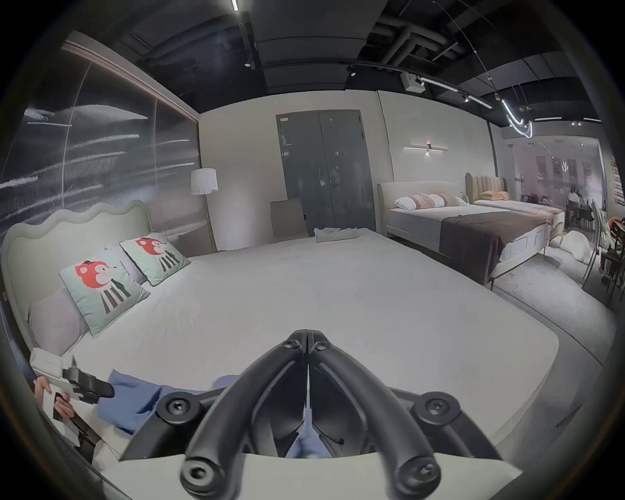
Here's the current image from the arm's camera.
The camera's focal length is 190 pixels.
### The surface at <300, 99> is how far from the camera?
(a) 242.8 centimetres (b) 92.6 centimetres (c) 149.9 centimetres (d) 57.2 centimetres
(a)

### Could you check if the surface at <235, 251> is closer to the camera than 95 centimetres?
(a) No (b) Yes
(a)

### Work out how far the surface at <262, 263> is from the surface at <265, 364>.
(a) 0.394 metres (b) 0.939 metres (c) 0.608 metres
(b)

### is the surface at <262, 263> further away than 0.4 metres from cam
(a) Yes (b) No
(a)

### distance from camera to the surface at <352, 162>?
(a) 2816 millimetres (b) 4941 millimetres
(a)

